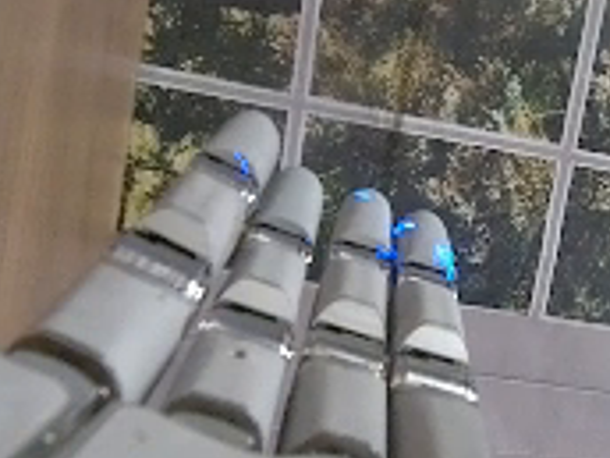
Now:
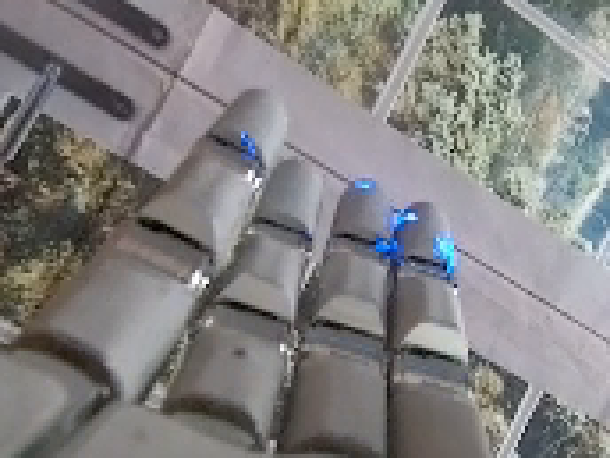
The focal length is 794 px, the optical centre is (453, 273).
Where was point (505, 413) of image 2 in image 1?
out of view
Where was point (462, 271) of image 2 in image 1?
out of view
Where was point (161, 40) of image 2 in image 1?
out of view
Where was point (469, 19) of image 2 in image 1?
out of view
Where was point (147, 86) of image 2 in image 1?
out of view
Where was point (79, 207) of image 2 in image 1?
out of view
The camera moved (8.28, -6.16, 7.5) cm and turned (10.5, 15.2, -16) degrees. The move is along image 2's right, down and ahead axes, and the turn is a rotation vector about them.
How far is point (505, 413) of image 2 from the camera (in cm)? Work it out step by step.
Same point in image 1: out of view, so can't triangulate
Depth by eye ~ 59.2 cm
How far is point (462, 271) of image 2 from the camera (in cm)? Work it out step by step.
Same point in image 1: out of view, so can't triangulate
Depth by eye ~ 56.6 cm
